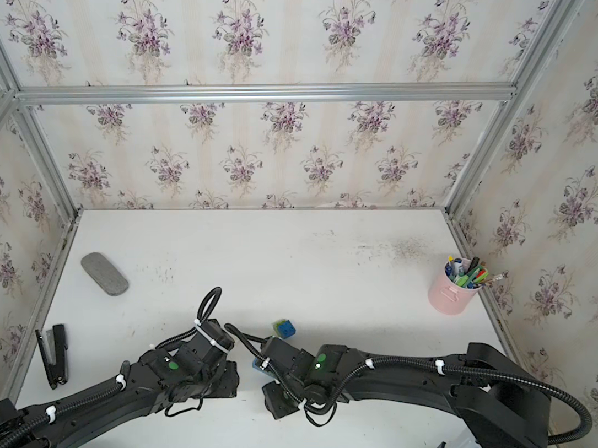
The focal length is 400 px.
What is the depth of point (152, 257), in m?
1.11
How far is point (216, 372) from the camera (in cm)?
66.1
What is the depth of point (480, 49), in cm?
91.4
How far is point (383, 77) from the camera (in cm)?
97.0
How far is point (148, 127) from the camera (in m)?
1.05
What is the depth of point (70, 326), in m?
0.97
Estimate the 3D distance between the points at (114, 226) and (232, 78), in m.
0.56
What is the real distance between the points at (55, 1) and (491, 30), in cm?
93.0
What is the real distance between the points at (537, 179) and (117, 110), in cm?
102.5
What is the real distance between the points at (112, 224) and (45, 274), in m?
0.23
